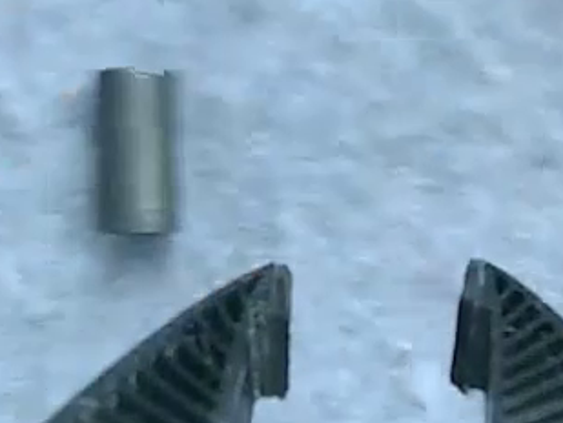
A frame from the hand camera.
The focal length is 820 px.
Q1. What's the z-distance of the surface at 277,327 from the camera?
A1. around 4.5 inches

Q2. how far away is the surface at 22,192 from the surface at 201,174
A2. around 1.6 inches

Q3. distance from camera to the black sleeve at pixel 135,152?
A3. around 6.7 inches

Q4. Depth to the surface at 62,159, please.
A4. around 7.4 inches

Q5. What is the distance between the camera and the surface at 22,192?
A5. around 7.4 inches

Q6. What is the depth value of the surface at 337,50?
A6. around 7.0 inches

